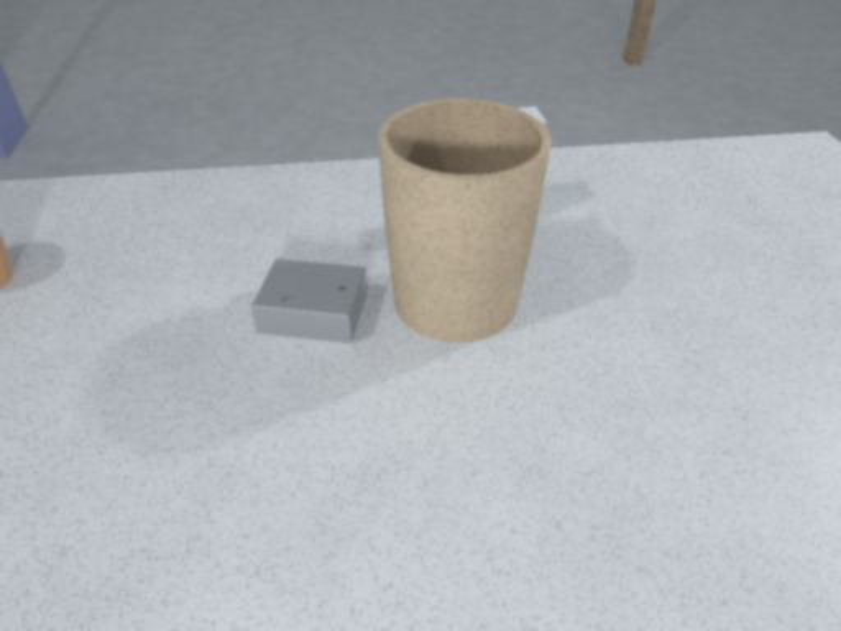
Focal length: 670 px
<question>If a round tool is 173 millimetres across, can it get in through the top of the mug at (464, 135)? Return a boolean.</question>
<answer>false</answer>
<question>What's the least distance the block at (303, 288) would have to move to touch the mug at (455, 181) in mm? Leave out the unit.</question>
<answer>17</answer>
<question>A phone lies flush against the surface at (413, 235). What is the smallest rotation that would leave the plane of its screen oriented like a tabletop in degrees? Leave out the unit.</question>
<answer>87</answer>
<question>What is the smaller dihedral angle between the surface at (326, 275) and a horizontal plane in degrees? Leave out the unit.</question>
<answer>0</answer>
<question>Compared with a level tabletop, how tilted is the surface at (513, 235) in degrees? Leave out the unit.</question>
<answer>87</answer>
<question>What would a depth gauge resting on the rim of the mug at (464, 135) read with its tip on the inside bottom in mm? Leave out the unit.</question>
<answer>112</answer>
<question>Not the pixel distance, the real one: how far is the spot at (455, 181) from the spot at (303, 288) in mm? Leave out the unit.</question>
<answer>136</answer>
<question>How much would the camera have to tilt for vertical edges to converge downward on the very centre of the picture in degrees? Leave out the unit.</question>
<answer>48</answer>
